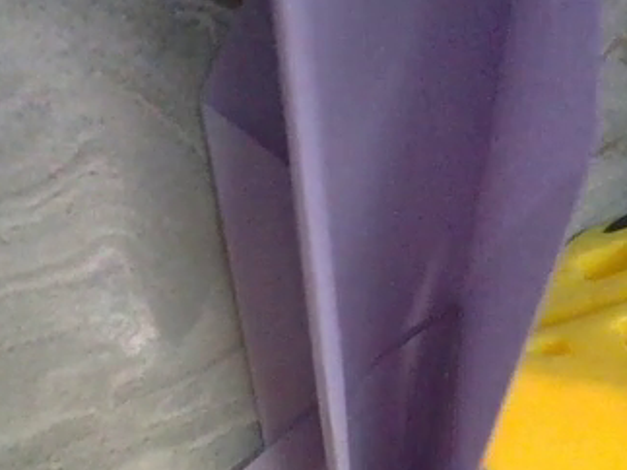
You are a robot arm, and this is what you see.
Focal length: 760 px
**Could you check which is nearer to the camera, the lilac paper plane at [426, 167] or point [183, 4]?**
point [183, 4]

**Tell me how far into the scene point [218, 268] sits, measured from the camera. I need it in metres.**
0.080 m

**is point [125, 105] further away than 0.11 m from cam**
no

**So how far away from us is point [84, 381] in this picture, in metres?**
0.072 m

**Quick one: depth of point [398, 336], in metres?**
0.097 m

**So is point [447, 434] further from the camera than 0.2 m, would you say?**
no

